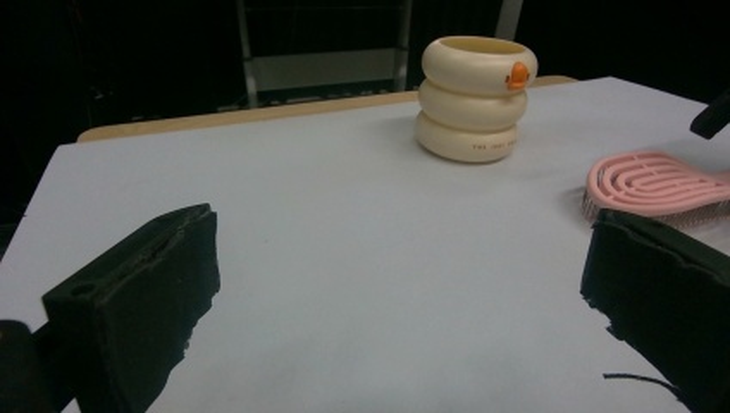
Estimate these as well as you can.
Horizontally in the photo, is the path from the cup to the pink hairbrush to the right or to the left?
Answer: right
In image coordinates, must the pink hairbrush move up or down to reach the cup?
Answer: up
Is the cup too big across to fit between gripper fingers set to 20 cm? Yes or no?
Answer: No.
